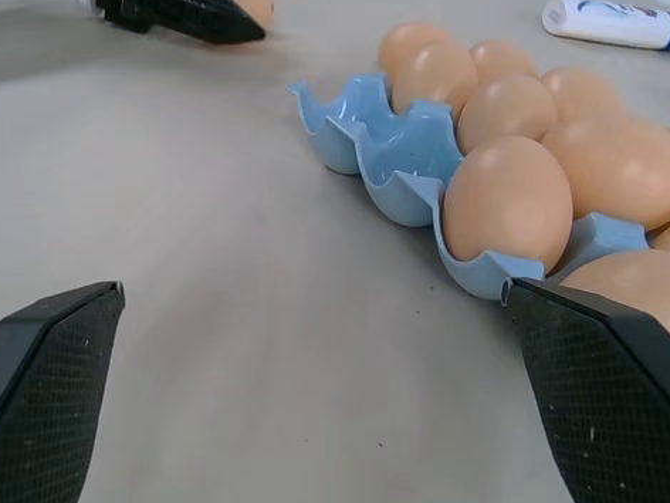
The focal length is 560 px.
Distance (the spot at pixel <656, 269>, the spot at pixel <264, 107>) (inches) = 8.2
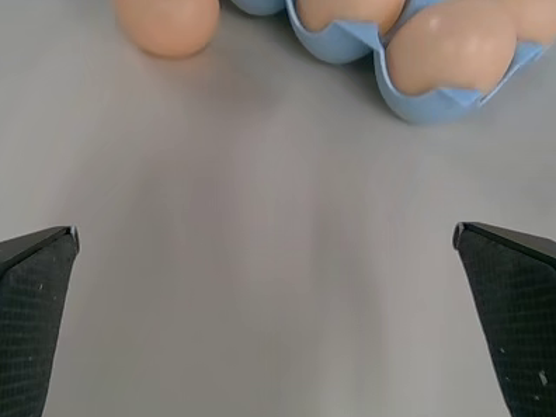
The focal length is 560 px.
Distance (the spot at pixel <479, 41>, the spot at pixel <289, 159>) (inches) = 3.2
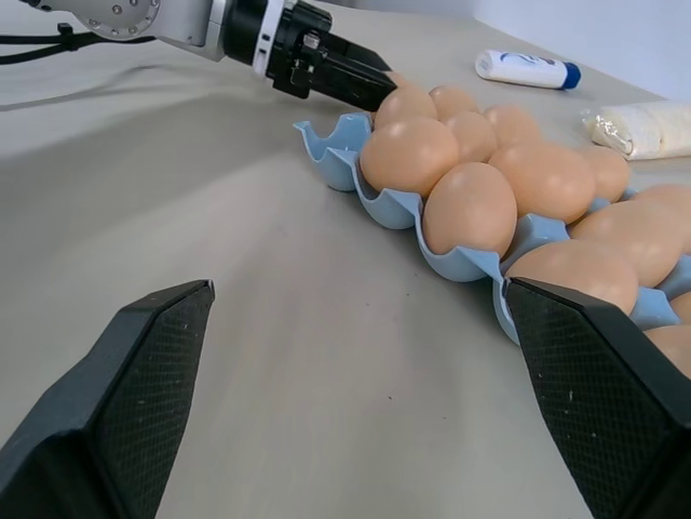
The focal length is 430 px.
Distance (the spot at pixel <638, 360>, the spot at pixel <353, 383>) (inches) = 4.2
